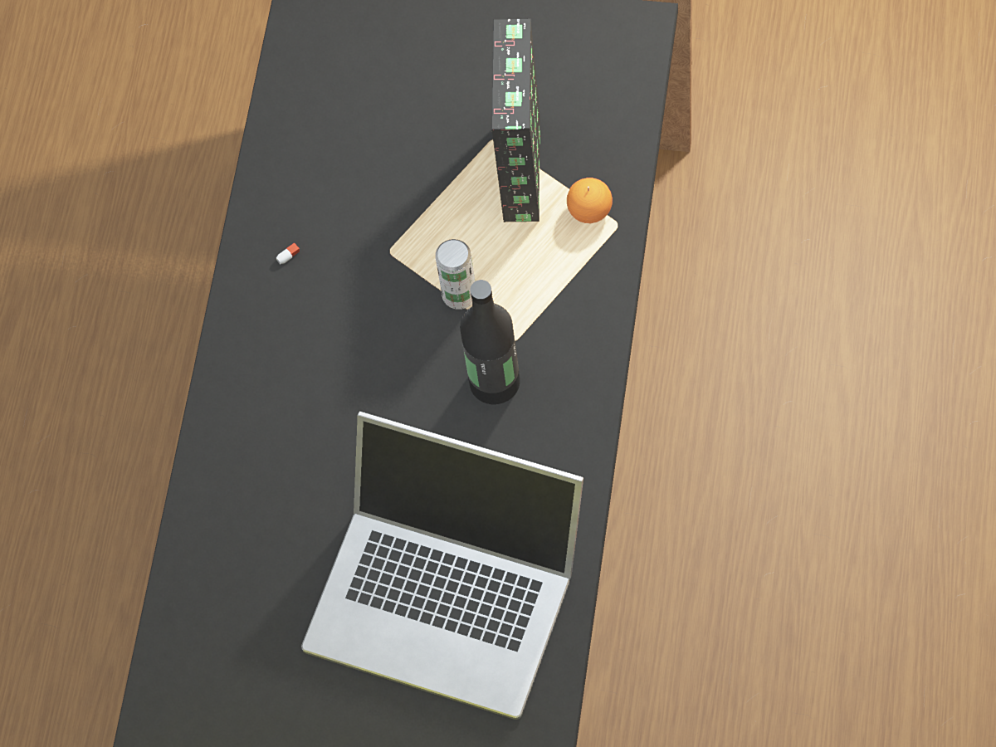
**depth from camera for the surface at (x=124, y=91)**
5.05 meters

**What distance separates the box @ (x=515, y=119) from the camera?**
3.93 meters

**Guess how far the plug @ (x=287, y=254) is from the lens.**
4.16 meters

**what's the real distance the box @ (x=515, y=119) to the surface at (x=596, y=88)**
0.38 meters

**Determine whether the surface at (x=440, y=714) is positioned at a distance of less than 9 meters from the camera. Return a boolean.**
true

**What is the distance between the camera and the surface at (x=412, y=514)?**
3.93 meters

**Which object lies further away from the lens, the surface at (x=527, y=79) or the surface at (x=98, y=596)?**
the surface at (x=98, y=596)

